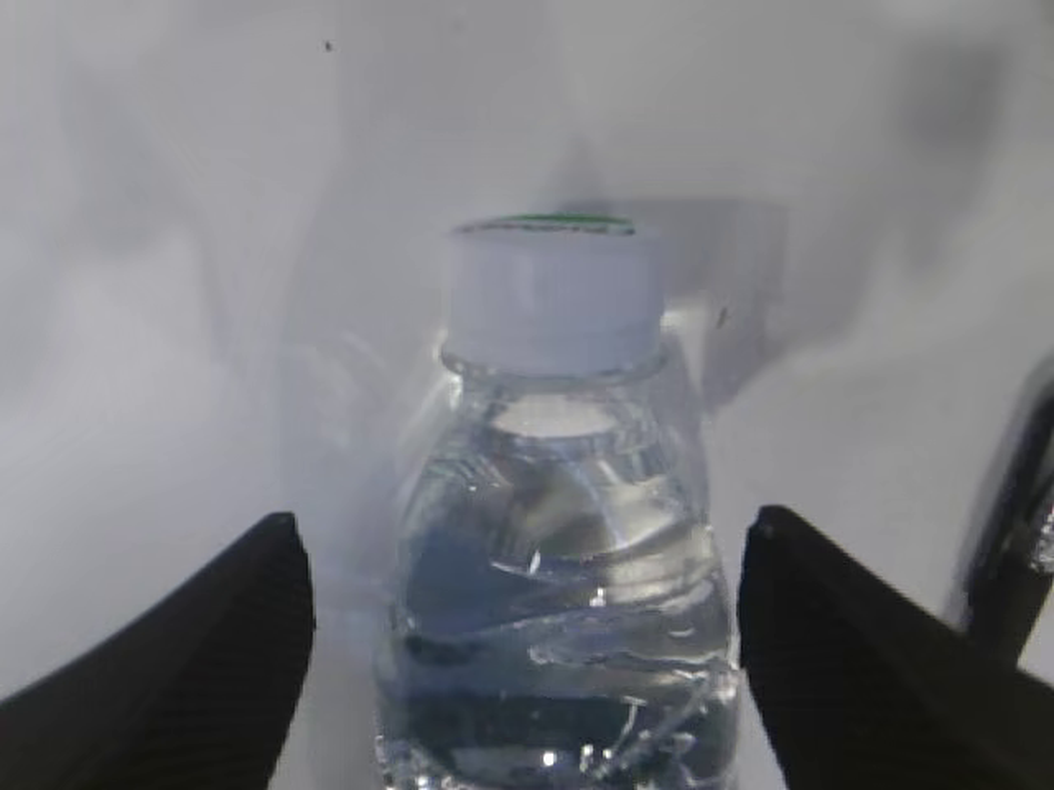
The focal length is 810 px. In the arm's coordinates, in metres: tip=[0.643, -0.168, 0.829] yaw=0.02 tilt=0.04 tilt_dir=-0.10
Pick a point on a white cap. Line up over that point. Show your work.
White cap: pixel (554, 292)
Going straight down, the gripper lands at: (511, 423)
Gap right in the image ≈ 0.008 m
Gap up in the image ≈ 0.025 m
Image right, in the arm's axes = (cos(yaw), sin(yaw)) = (cos(0.02), sin(0.02)) = (1.000, 0.020)
Image up, in the arm's axes = (-sin(yaw), cos(yaw)) = (-0.020, 1.000)
Move = gap right * image right + gap up * image up = 0.008 * (1.000, 0.020) + 0.025 * (-0.020, 1.000) = (0.007, 0.025) m
Target = tip + move = (0.643, -0.168) + (0.007, 0.025) = (0.650, -0.143) m
Length of the move = sqrt(0.007^2 + 0.025^2) = 0.026 m
Lined up before moving (within 0.02 m)? 0.026 >= 0.02, so no
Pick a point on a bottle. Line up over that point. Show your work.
Bottle: pixel (557, 645)
Going straight down, the gripper lands at: (511, 423)
Gap right in the image ≈ 0.008 m
Gap up in the image ≈ -0.041 m
Image right, in the arm's axes = (cos(yaw), sin(yaw)) = (cos(0.02), sin(0.02)) = (1.000, 0.020)
Image up, in the arm's axes = (-sin(yaw), cos(yaw)) = (-0.020, 1.000)
Move = gap right * image right + gap up * image up = 0.008 * (1.000, 0.020) + (-0.041) * (-0.020, 1.000) = (0.009, -0.041) m
Target = tip + move = (0.643, -0.168) + (0.009, -0.041) = (0.652, -0.209) m
Length of the move = sqrt(0.009^2 + (-0.041)^2) = 0.042 m
Lined up before moving (within 0.02 m)? 0.042 >= 0.02, so no
